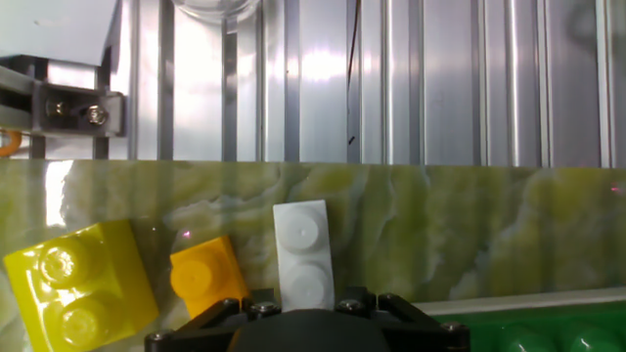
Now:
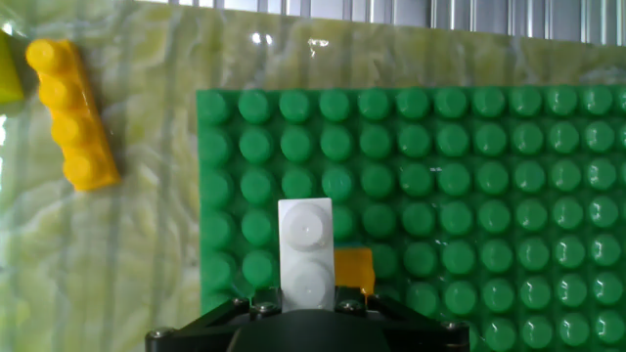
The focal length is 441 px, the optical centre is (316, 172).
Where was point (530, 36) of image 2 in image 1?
out of view
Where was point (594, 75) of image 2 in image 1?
out of view
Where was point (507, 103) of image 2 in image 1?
out of view
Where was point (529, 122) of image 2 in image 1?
out of view
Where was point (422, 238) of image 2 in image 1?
out of view
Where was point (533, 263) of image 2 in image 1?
out of view
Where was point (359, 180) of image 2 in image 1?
out of view
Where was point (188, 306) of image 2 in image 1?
out of view
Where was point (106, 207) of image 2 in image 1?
out of view
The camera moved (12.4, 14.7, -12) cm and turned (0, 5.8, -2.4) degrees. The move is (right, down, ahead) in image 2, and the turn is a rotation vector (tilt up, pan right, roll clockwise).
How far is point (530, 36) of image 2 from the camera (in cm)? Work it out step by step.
Match in image 1: out of view, so can't triangulate
Estimated depth ≈ 43.7 cm
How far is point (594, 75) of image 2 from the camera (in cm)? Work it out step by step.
Match in image 1: out of view, so can't triangulate
Estimated depth ≈ 44.2 cm
